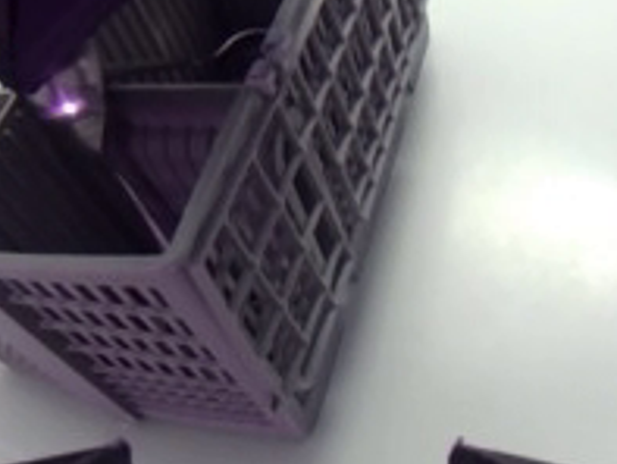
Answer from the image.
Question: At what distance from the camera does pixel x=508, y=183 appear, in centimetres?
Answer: 27.4cm

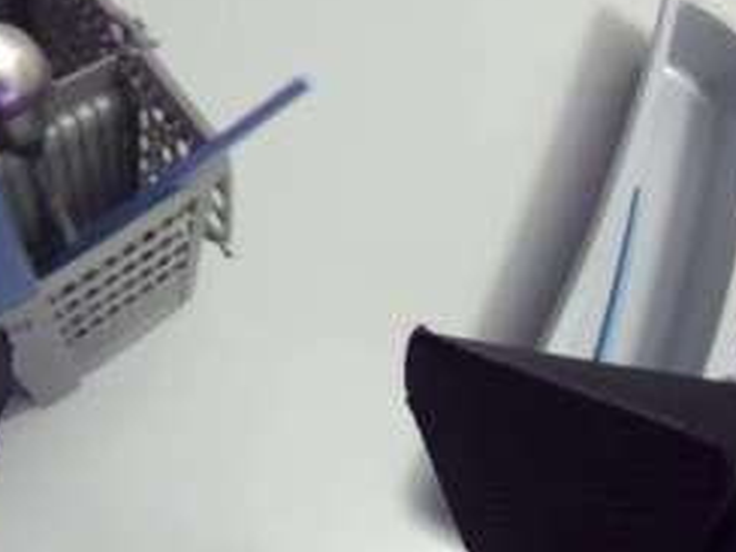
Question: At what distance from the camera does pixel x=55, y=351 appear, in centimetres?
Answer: 20.3cm

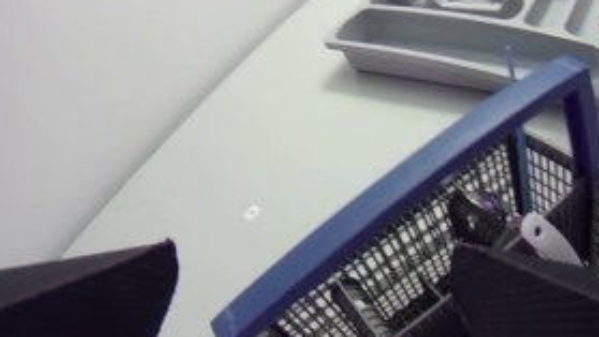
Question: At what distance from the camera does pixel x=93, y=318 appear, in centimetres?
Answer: 7.2cm

